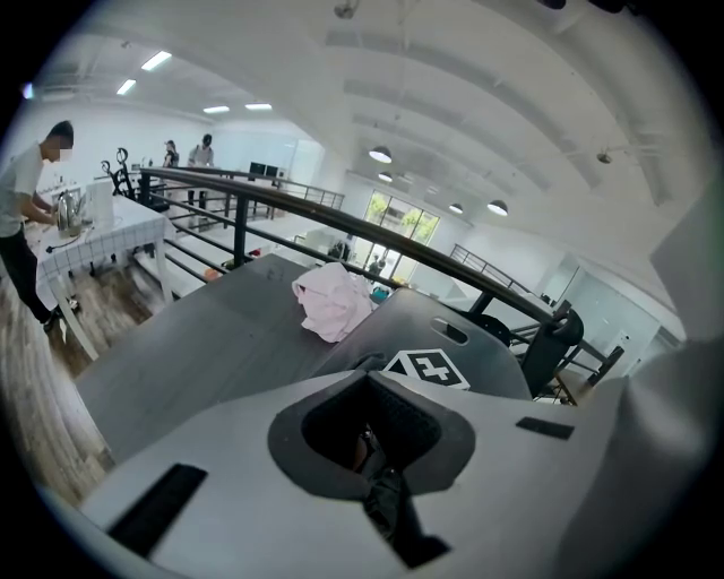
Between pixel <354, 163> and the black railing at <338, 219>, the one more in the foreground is the black railing at <338, 219>.
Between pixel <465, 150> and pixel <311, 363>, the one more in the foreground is pixel <311, 363>.
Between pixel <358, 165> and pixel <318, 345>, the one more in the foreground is pixel <318, 345>.
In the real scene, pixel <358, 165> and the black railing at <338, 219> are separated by 6.43 metres, point to point.
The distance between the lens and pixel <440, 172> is 4.99 metres.
